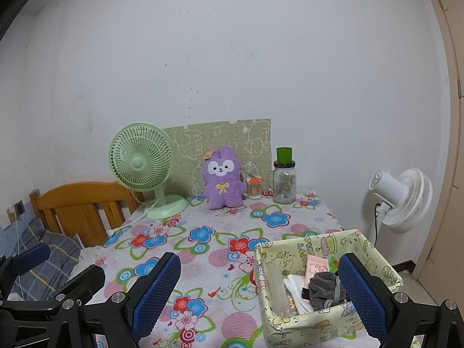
Query: I'm curious how wide the purple plush bunny is.
Options: 0.411 metres | 0.067 metres | 0.225 metres | 0.123 metres
Result: 0.123 metres
Query: The pale yellow fabric box vs the grey scrunched cloth, which is nearer the lens?
Options: the grey scrunched cloth | the pale yellow fabric box
Result: the pale yellow fabric box
Query: At what distance from the camera does the pink packet appear?
Options: 0.314 metres | 0.666 metres
Result: 0.314 metres
Query: Estimate depth: the purple plush bunny.
Options: 0.666 metres | 0.211 metres | 0.119 metres | 0.375 metres
Result: 0.666 metres
